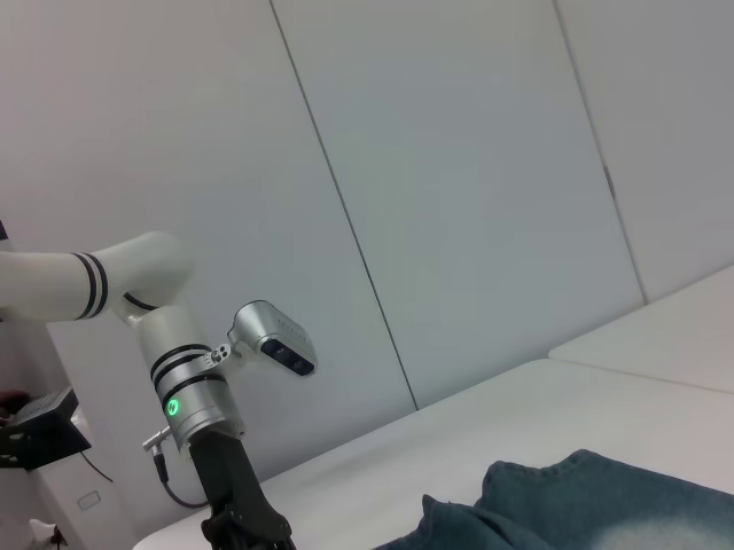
I'd like the distance from the camera to point (713, 234). [millimeters] -> approximately 1080 mm
What's the depth of point (319, 416) in this frame in millimeters? -> approximately 937 mm
For this image, determine the depth of the point near (574, 504). [millimeters] -> approximately 569 mm
Given 700 mm, is point (598, 219) nearer the camera than that? -> no
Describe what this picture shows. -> A white robot arm with a silver camera mounted near its end reaches down toward a white table, where a piece of dark blue-green fabric lies in front of pale wall panels.
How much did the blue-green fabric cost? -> Can't tell from the photo.
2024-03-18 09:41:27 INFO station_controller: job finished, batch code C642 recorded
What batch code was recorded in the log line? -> The recorded batch code was C642.
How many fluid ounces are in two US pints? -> There are 32 US fluid ounces in two US pints.
